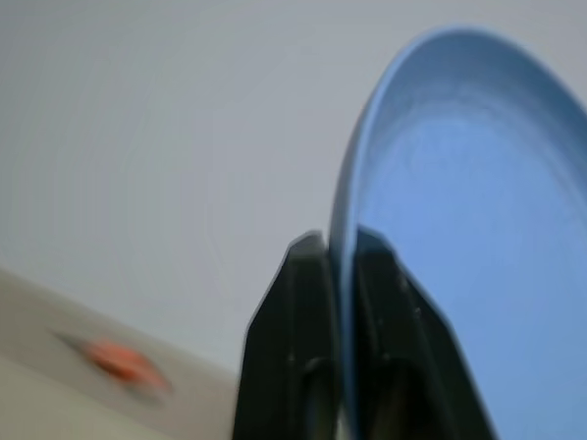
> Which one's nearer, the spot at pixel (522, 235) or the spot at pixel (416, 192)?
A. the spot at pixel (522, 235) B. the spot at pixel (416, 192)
B
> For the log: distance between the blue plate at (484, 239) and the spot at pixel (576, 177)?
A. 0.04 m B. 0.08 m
B
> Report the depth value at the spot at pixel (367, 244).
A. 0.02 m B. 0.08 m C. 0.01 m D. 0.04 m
B
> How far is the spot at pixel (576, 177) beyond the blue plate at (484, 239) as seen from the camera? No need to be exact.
0.04 m
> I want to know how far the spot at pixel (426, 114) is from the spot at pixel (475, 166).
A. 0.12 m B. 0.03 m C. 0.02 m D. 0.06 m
B
